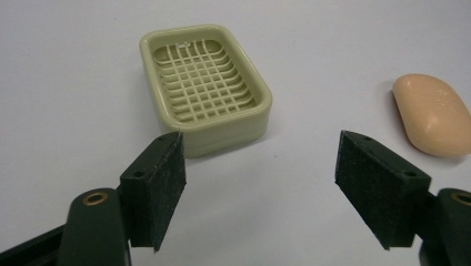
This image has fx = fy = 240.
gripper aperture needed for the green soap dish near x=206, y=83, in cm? 8.6
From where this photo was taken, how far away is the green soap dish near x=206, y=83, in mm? 209
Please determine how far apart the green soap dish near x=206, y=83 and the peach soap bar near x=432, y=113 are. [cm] 19.2
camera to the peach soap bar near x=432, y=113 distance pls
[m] 0.199
